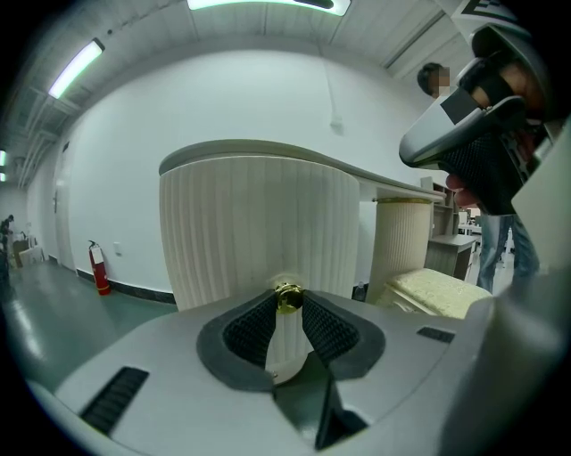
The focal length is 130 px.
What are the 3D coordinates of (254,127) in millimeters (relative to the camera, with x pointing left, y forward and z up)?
(203, 721, 621)

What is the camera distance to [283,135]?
75.5 cm

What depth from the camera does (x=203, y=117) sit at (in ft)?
2.152

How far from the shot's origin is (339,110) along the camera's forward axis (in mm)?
796

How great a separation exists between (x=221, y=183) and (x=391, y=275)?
0.722 meters

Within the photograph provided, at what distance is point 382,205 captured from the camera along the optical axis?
57.4 centimetres

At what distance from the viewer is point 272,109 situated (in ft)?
2.379

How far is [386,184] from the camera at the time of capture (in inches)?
12.93

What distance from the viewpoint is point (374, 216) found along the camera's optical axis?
900mm

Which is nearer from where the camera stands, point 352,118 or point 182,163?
point 182,163

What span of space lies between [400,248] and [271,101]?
1149mm

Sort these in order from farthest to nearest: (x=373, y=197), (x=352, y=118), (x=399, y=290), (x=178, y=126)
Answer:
(x=352, y=118), (x=178, y=126), (x=373, y=197), (x=399, y=290)

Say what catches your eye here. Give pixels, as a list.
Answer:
- small gold knob (288,298)

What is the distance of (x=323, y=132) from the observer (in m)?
0.793

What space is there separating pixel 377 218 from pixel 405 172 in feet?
2.707

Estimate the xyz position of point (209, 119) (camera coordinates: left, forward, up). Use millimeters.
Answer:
(506, 665, 697)

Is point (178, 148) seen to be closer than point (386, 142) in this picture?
Yes

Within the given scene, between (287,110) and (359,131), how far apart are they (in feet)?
1.861
